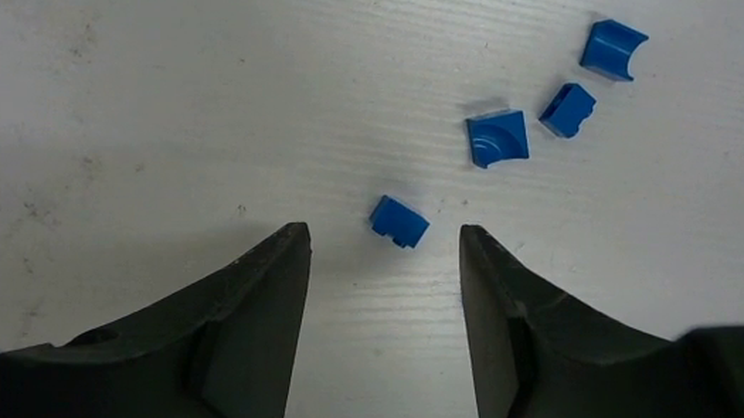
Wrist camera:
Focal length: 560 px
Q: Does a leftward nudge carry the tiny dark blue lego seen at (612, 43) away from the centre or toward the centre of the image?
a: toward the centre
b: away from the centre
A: a
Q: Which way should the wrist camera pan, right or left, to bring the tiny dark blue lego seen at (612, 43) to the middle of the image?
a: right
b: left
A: a
